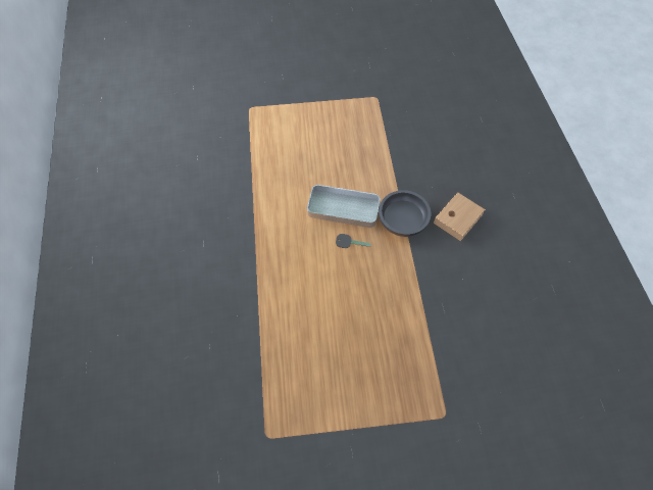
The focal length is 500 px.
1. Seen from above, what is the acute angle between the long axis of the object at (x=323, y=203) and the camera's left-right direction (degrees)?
11°
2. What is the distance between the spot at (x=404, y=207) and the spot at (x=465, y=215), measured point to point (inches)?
3.9 in
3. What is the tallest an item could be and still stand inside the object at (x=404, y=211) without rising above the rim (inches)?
0.6 in
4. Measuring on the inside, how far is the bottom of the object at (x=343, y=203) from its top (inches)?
0.6 in
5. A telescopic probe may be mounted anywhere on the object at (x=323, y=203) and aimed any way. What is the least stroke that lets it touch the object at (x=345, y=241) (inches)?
0.8 in
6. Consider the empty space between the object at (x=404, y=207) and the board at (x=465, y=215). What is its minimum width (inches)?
0.3 in
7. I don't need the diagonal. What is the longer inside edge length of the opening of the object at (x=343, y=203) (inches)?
4.4 in
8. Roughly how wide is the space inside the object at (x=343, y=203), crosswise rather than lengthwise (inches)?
2.1 in
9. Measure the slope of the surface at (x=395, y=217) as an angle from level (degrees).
0°
